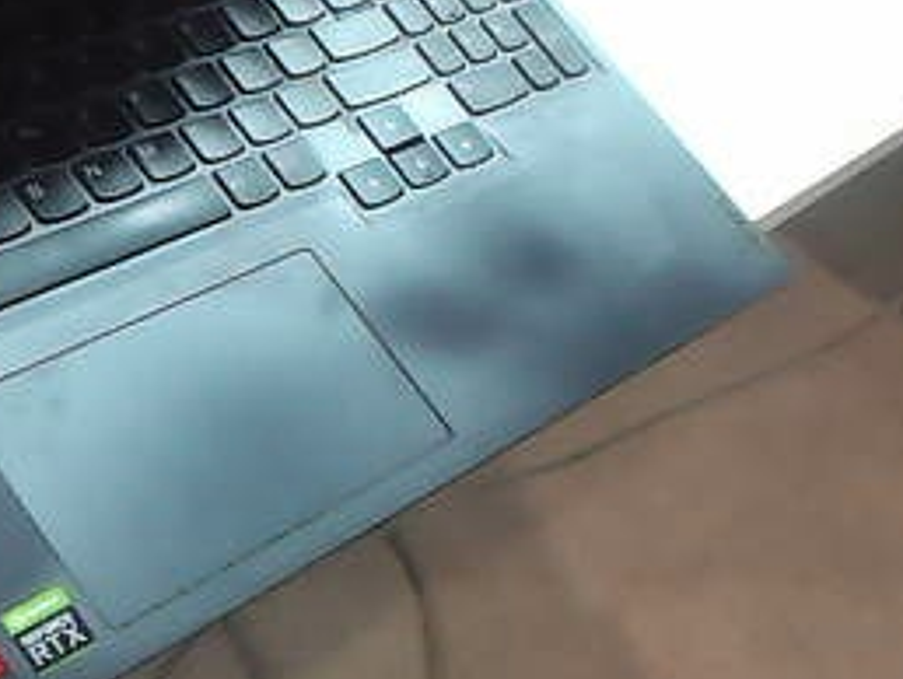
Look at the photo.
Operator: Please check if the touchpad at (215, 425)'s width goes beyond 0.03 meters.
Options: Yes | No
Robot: Yes
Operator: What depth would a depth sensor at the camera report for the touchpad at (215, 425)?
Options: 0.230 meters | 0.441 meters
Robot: 0.441 meters
